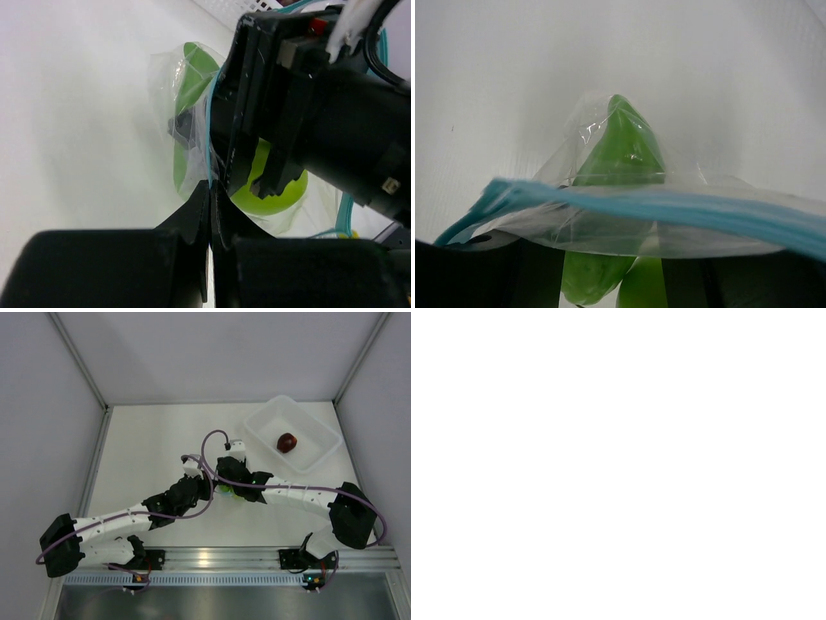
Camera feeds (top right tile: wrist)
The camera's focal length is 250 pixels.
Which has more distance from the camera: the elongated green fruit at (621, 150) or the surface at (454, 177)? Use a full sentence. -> Between the surface at (454, 177) and the elongated green fruit at (621, 150), the one lying at greater depth is the surface at (454, 177).
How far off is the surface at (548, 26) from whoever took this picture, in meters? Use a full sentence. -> The estimated depth of the surface at (548, 26) from the camera is 0.28 meters.
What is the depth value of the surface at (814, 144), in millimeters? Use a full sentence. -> The surface at (814, 144) lies at roughly 243 millimeters from the camera.
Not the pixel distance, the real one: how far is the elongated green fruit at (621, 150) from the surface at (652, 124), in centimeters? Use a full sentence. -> The 3D distance between the elongated green fruit at (621, 150) and the surface at (652, 124) comes to 14 centimeters.
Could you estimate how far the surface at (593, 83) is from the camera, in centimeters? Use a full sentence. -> The distance from the camera to the surface at (593, 83) is 27 centimeters.
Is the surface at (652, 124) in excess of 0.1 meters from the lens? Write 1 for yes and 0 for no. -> 1
